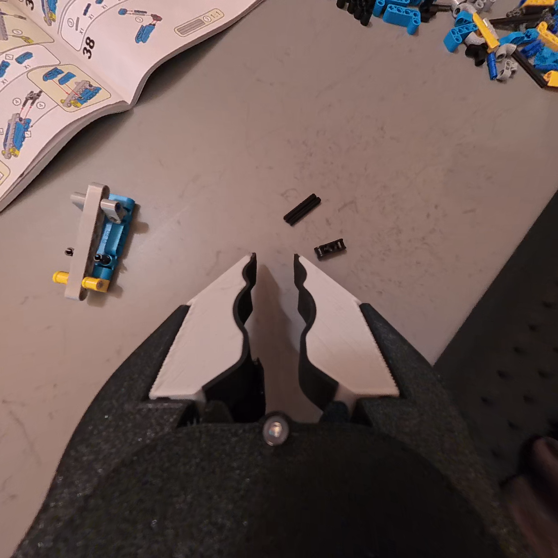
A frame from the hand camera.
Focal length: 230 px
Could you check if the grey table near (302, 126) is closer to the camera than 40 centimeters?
yes

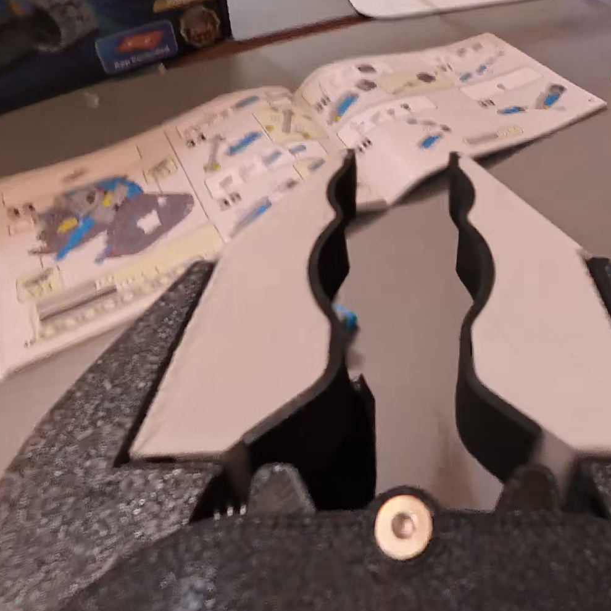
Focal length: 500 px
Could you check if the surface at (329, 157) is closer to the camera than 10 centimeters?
no

